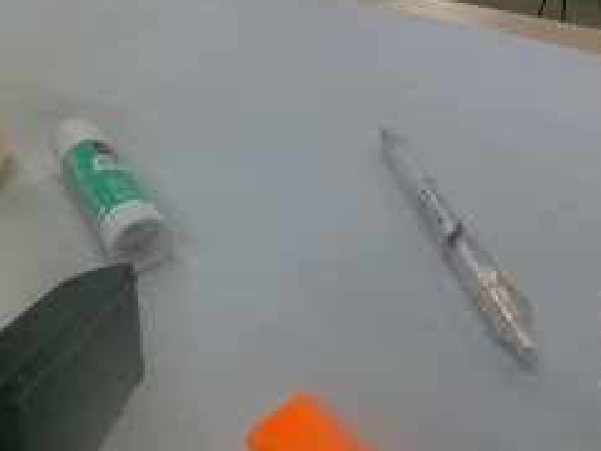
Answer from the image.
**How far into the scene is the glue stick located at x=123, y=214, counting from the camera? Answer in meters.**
0.209 meters

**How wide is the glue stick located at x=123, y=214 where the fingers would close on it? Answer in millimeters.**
22 millimeters

